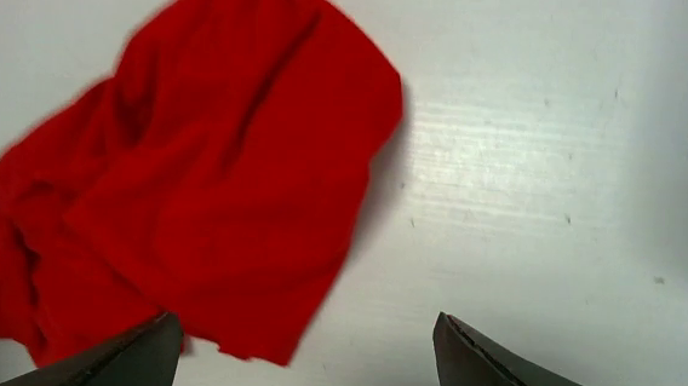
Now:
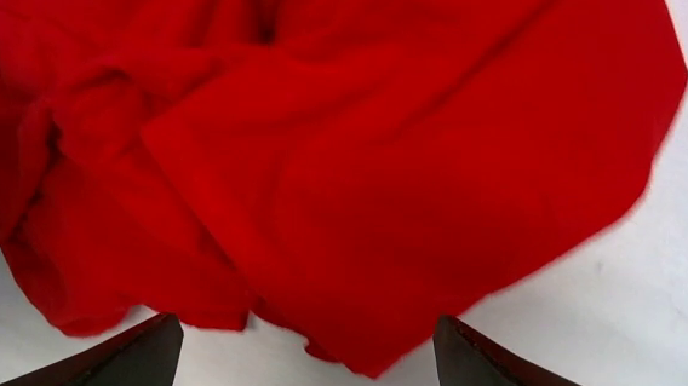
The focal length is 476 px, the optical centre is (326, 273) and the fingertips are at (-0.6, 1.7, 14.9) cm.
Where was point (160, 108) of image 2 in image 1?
[75, 200]
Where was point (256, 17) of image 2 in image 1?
[128, 130]
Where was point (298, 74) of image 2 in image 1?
[154, 153]
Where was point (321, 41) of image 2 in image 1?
[161, 129]
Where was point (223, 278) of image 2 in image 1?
[142, 304]
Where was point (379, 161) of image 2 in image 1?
[218, 192]
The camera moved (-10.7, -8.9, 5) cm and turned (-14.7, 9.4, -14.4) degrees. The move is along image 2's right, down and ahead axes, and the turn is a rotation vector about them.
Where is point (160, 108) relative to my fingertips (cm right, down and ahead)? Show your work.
Same point in image 1: (75, 200)
Lens distortion: small
Without the rotation = (75, 200) rotated by (14.7, -9.4, 14.4) degrees = (-18, -37)
Disparity in x = -18 - 160 = -178 px
Pixels from centre = -18 - 326 = -344 px
Depth = (focal length * move right - pixels from centre * move ahead) / disparity = (476 * (-10.7) - (-344) * 5) / (-178) = (-5093.2 - (-1720)) / (-178) = -3373.2 / (-178) = 19.0 cm
Right of the camera = (x - centre x) * depth / focal length = (160 - 326) * 19.0 / 476 = -6.6 cm
Down from the camera = (y - centre y) * depth / focal length = (108 - 273) * 19.0 / 476 = -6.6 cm
Offset = (right, down, depth) - fingertips = (-6.6, -6.6, 19.0) - (-0.6, 1.7, 14.9) = (-6.0, -8.3, 4.1) cm
Between the fingers? no
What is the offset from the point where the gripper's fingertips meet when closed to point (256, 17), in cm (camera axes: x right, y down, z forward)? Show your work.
Same point in image 1: (128, 130)
Lens distortion: small
Without the rotation = (128, 130) rotated by (14.7, -9.4, 14.4) degrees = (63, -108)
Disparity in x = 63 - 256 = -193 px
Pixels from centre = 63 - 326 = -263 px
Depth = (focal length * move right - pixels from centre * move ahead) / disparity = (476 * (-10.7) - (-263) * 5) / (-193) = (-5093.2 - (-1315)) / (-193) = -3778.2 / (-193) = 19.6 cm
Right of the camera = (x - centre x) * depth / focal length = (256 - 326) * 19.6 / 476 = -2.9 cm
Down from the camera = (y - centre y) * depth / focal length = (17 - 273) * 19.6 / 476 = -10.5 cm
Offset = (right, down, depth) - fingertips = (-2.9, -10.5, 19.6) - (-0.6, 1.7, 14.9) = (-2.3, -12.2, 4.7) cm
Between the fingers? no
